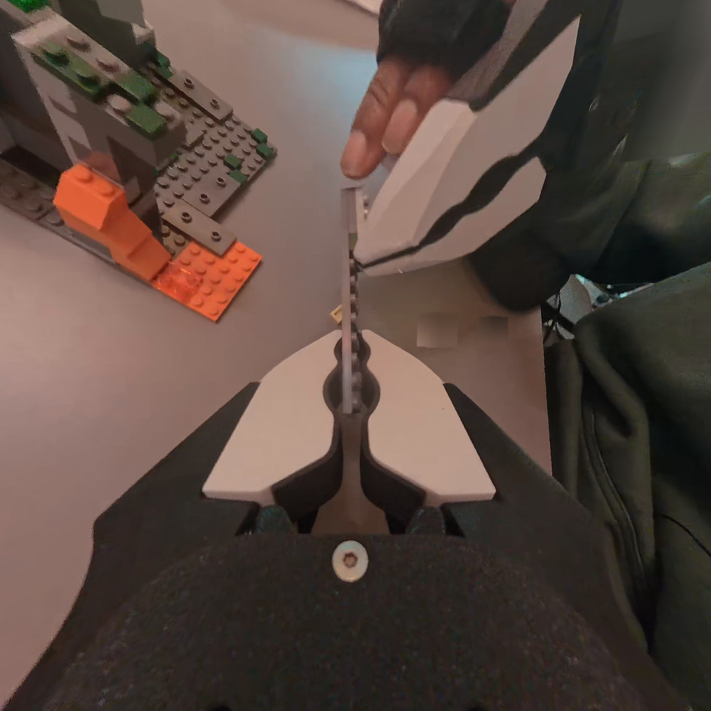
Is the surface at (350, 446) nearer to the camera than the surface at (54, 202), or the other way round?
The surface at (54, 202), it seems.
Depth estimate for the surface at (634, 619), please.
The depth is 7.5in.
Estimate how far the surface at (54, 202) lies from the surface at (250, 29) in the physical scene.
Somewhere around 8.8in.
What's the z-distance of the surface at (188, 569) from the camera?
The depth is 1.9in.
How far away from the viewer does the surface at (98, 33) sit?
The depth is 5.6in.
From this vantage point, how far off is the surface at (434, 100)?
It's roughly 4.1in from the lens.
